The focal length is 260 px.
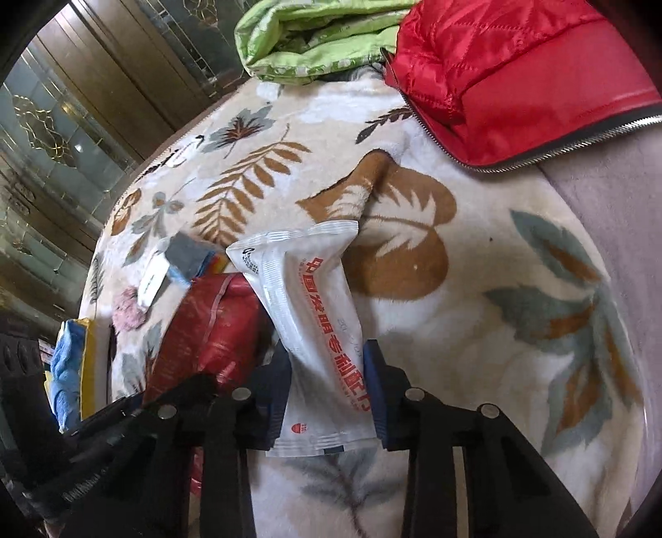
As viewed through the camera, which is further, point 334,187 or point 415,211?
point 334,187

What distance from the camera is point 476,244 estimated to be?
0.143m

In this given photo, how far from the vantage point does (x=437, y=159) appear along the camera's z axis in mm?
179

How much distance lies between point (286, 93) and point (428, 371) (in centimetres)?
41.0

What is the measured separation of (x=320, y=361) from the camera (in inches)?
4.17

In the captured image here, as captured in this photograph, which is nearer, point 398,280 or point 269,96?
point 398,280

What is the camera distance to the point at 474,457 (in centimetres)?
5.4

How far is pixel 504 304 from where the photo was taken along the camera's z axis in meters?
0.121

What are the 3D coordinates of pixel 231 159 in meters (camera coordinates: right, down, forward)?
(-0.129, -0.161, 0.293)

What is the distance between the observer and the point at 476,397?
10.7 centimetres

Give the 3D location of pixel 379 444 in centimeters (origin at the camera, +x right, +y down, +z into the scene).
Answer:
(2.7, 8.8, 11.5)

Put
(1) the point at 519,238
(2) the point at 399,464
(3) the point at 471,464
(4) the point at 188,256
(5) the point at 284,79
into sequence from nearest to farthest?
(3) the point at 471,464
(2) the point at 399,464
(1) the point at 519,238
(4) the point at 188,256
(5) the point at 284,79

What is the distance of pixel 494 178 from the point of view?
0.149 metres

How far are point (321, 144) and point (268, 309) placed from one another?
197 mm

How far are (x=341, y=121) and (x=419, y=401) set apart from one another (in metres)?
0.269

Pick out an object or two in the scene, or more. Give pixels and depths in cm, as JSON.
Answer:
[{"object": "red packet", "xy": [207, 330], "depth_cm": 14.3}]

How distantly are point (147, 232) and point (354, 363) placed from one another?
34.6 centimetres

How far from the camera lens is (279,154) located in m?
0.251
